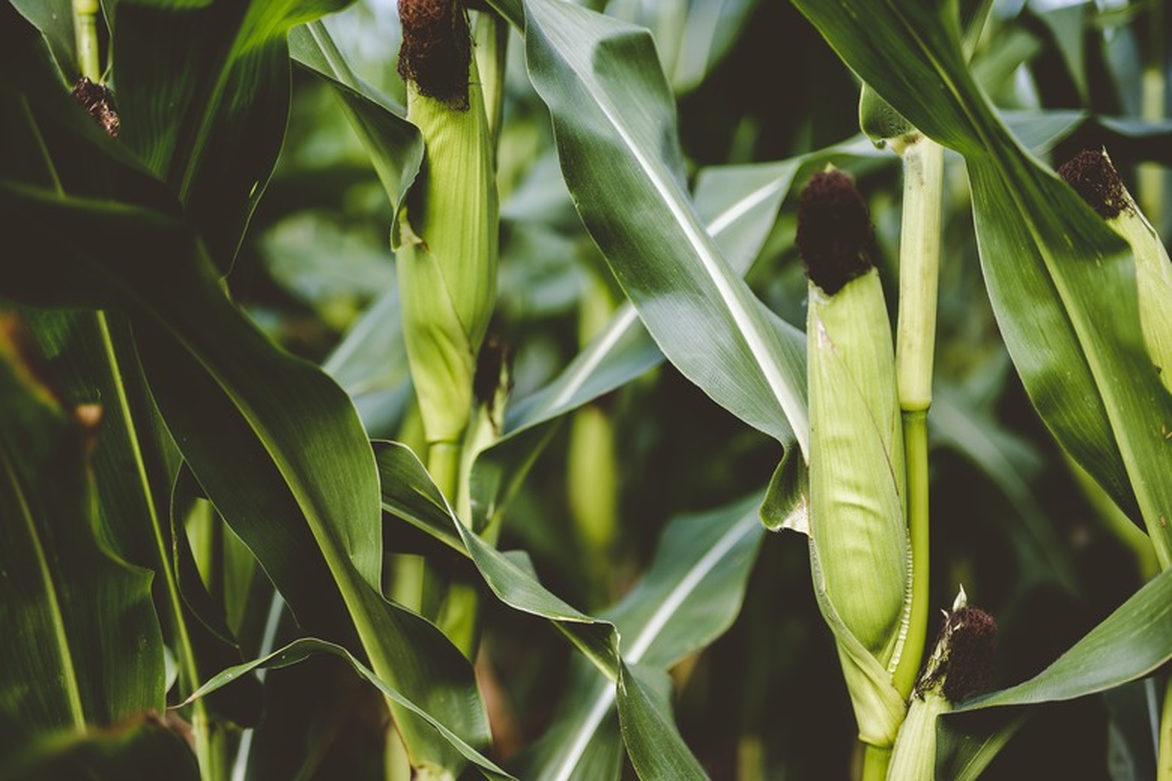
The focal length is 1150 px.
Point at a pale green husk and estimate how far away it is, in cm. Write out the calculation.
Pixel: (857, 496)
Edges: (848, 284), (875, 744)
Size in the image = sqrt((875 - 848)^2 + (744 - 284)^2) = 461 px
Physical size: about 23.4 cm
Depth = focal length * physical size / size in the image = 1150 * 23.4 / 461 = 58.4 cm
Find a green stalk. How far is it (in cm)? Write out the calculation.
Pixel: (917, 371)
Edges: (903, 696), (921, 137)
Size in the image = sqrt((921 - 903)^2 + (696 - 137)^2) = 559 px
Physical size: about 30.4 cm
Depth = focal length * physical size / size in the image = 1150 * 30.4 / 559 = 62.5 cm
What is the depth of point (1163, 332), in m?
0.607
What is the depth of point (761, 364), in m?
0.678
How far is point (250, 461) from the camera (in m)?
0.607
